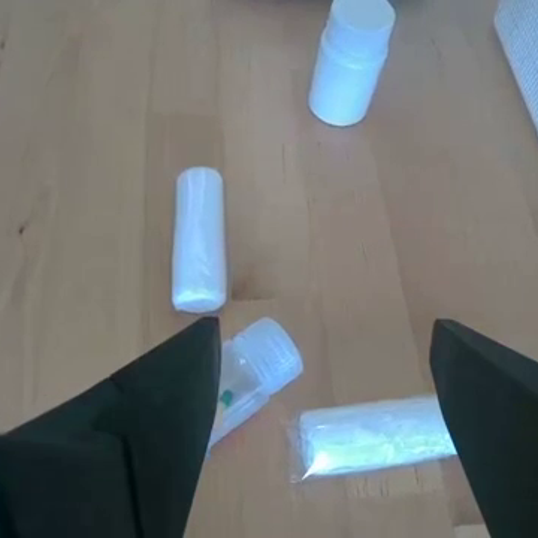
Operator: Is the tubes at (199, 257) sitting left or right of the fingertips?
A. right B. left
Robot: B. left
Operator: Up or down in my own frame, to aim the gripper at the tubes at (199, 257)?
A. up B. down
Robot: B. down
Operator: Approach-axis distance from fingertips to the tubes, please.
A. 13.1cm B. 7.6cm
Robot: A. 13.1cm
